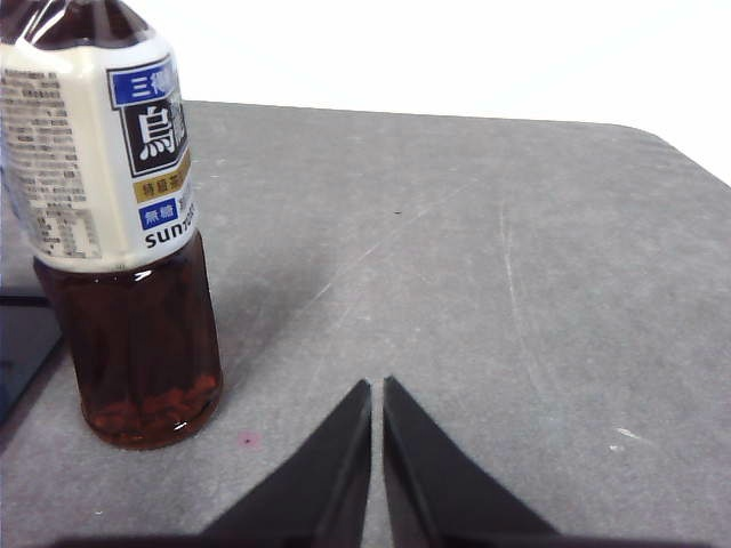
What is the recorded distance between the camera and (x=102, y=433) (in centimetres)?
23.2

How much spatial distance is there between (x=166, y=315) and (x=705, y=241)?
1.460ft

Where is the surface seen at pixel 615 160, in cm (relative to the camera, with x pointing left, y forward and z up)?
(-28.0, 60.4, 13.1)

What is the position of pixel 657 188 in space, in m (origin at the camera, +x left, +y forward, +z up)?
(-0.295, 0.541, 0.087)

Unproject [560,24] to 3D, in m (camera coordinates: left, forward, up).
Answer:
(-0.225, 0.628, 0.301)

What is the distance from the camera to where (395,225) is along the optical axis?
1.410ft

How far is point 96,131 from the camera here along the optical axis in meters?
0.158

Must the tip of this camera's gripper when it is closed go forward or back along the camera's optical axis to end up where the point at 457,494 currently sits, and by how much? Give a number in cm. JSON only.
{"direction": "back", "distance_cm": 4.9}

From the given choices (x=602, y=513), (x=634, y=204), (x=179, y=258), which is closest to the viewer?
(x=179, y=258)

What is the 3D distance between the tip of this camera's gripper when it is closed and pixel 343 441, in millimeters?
34

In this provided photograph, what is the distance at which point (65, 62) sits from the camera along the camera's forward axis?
14.7cm

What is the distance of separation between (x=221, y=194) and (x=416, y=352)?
0.798ft

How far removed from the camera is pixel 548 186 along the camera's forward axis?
1.719ft

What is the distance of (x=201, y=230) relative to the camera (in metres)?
0.397

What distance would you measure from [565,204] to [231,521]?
476 mm

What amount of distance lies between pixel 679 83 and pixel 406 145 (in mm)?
381

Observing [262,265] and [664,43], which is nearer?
[262,265]

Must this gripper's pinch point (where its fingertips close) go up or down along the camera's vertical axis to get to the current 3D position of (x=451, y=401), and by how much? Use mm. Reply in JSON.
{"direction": "down", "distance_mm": 39}

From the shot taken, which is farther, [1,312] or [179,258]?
[1,312]

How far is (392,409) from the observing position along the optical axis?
10.3cm

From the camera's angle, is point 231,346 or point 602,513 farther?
point 231,346

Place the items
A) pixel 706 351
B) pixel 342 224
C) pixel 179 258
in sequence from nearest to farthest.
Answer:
pixel 179 258 < pixel 706 351 < pixel 342 224

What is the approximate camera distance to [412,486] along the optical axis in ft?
0.262

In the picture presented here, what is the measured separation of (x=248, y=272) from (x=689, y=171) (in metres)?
0.520

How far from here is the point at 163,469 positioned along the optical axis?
22.8cm

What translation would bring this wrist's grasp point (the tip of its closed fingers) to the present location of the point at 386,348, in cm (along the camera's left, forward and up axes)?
(-0.6, 18.1, -1.6)

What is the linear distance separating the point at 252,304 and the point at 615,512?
0.226 metres
